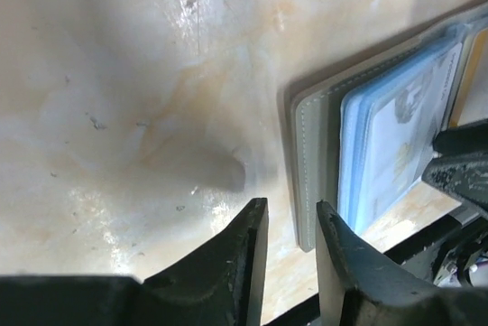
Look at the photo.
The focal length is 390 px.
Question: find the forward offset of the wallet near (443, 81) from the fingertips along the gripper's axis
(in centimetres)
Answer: About 5.1 centimetres

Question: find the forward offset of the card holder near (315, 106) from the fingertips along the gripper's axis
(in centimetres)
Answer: About 2.3 centimetres

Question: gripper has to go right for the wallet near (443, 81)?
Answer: Yes

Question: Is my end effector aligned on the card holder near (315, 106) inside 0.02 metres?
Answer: No

